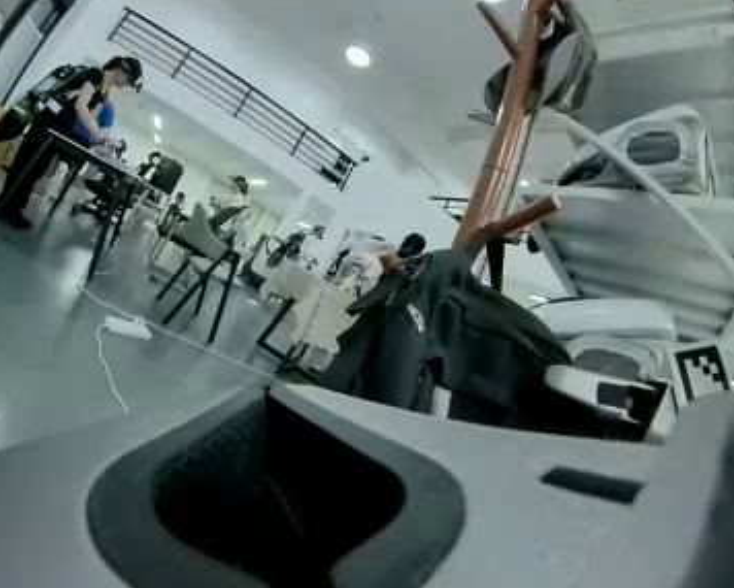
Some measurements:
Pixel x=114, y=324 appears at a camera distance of 4.0 ft.
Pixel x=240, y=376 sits 5.8 ft from the camera.
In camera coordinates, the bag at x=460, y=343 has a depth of 1.0 ft.
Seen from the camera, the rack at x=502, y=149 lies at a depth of 1.2 ft.
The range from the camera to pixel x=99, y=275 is 5.1 ft.
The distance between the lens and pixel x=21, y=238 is 3.8 ft.
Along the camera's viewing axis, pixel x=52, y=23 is 5.9 ft out.
